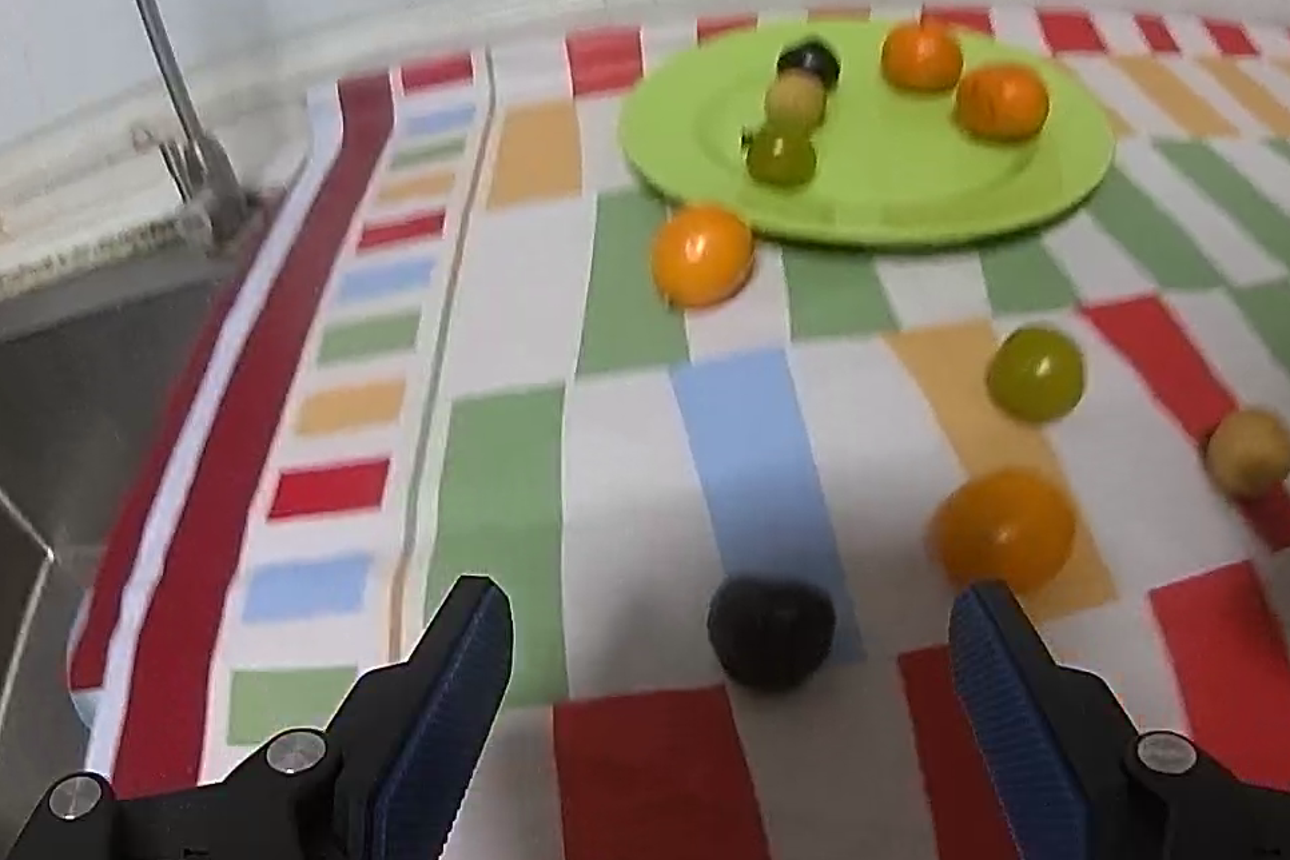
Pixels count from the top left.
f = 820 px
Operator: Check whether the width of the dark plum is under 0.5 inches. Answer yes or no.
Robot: no
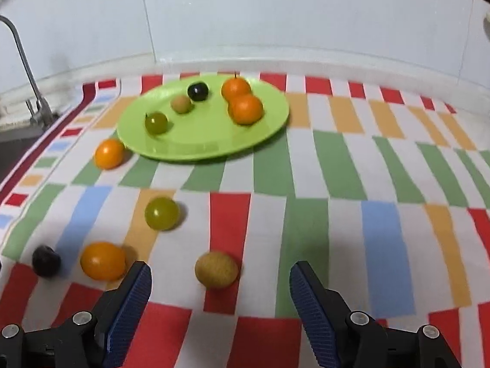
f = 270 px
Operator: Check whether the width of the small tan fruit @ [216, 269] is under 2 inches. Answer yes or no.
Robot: yes
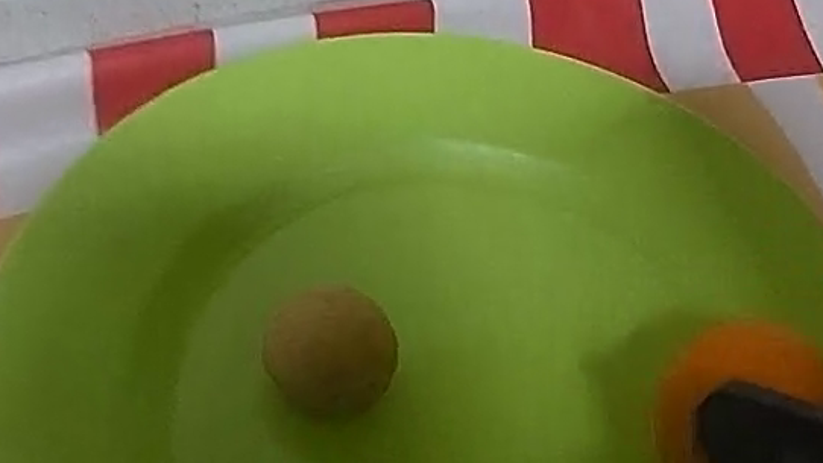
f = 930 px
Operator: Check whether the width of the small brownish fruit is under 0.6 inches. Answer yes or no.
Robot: no
